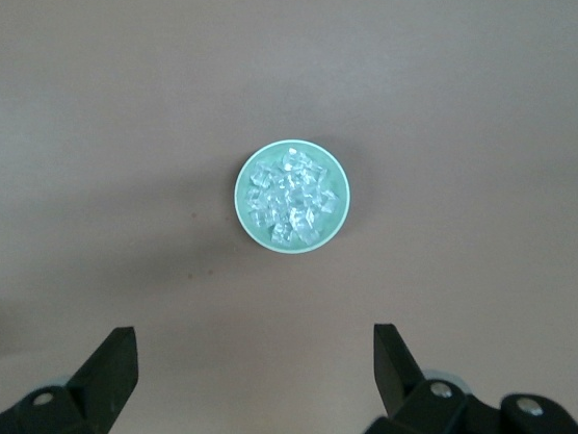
> The ice at pixel 290,199 — depth?
[a] 19.2 inches
[b] 146.2 inches
[c] 37.7 inches
[d] 74.3 inches
a
> Which way must you shift to be aligned with the ice at pixel 290,199: left or right?
[a] left
[b] right
b
